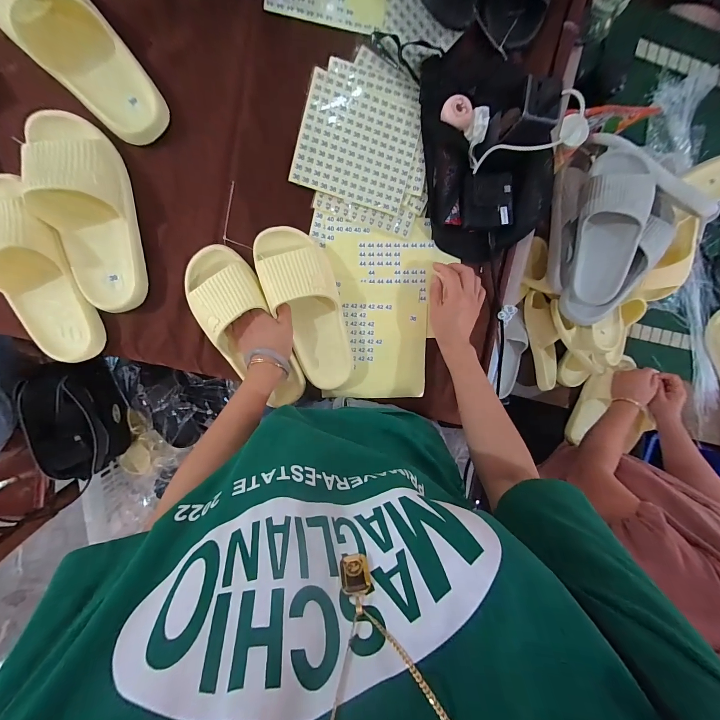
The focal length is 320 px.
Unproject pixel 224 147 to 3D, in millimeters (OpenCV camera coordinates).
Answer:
(-200, -313, 467)

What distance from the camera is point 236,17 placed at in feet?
1.504

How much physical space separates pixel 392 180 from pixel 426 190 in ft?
0.182

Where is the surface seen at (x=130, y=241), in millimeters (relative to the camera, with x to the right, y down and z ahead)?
(-318, -165, 440)

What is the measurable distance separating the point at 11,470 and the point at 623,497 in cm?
143.7

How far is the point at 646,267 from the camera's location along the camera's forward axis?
613mm

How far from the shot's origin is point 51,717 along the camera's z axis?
0.145 metres

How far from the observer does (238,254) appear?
466mm

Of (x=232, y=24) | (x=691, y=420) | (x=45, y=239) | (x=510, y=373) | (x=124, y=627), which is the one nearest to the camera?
(x=124, y=627)

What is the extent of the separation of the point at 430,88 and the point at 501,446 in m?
0.534

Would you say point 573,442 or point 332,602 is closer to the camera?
point 332,602

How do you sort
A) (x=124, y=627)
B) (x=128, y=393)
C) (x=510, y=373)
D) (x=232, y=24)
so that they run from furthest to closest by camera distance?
(x=510, y=373), (x=128, y=393), (x=232, y=24), (x=124, y=627)

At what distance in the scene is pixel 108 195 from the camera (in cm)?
41.9

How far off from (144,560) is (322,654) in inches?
5.44

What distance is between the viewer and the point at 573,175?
2.047 ft

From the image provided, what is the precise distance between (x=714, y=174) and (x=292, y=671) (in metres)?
1.017

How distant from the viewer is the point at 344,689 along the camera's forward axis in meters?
0.149

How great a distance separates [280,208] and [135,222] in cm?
20.4

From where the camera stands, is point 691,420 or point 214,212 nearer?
point 214,212

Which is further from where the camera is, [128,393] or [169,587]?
[128,393]

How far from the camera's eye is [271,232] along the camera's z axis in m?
0.463

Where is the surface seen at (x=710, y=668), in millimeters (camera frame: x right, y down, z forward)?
(189, 166, 171)

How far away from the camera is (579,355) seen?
760mm
